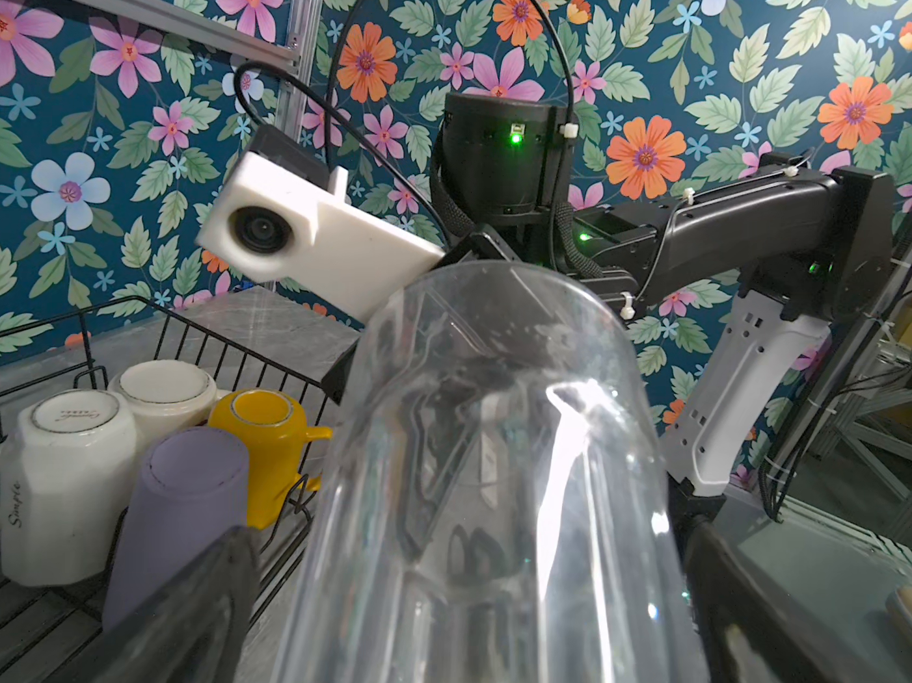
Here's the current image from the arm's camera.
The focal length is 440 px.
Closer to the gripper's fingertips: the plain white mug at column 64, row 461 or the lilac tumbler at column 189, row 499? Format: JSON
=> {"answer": "lilac tumbler"}
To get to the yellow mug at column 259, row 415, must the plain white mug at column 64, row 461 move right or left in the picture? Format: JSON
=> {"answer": "right"}
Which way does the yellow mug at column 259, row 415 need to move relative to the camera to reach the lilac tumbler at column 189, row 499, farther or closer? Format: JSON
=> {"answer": "closer"}
